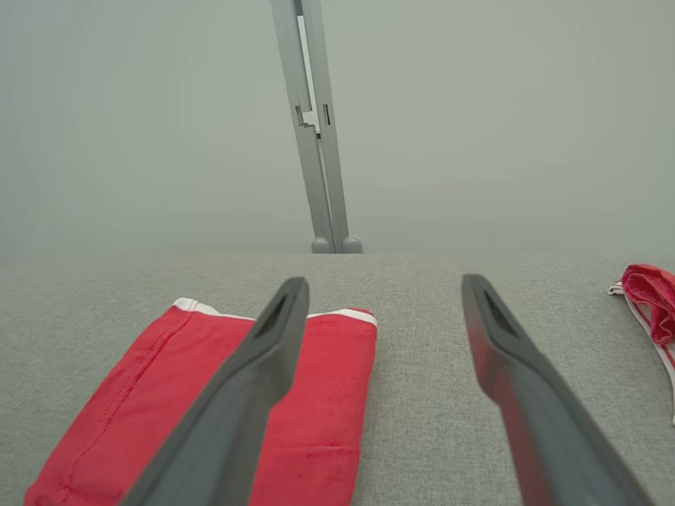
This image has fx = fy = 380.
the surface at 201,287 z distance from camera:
0.43 meters.
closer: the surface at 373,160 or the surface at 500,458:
The surface at 500,458.
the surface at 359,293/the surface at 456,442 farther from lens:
The surface at 359,293.
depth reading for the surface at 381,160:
0.71 meters.
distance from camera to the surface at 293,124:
0.72 meters.
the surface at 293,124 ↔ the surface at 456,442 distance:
0.62 meters.
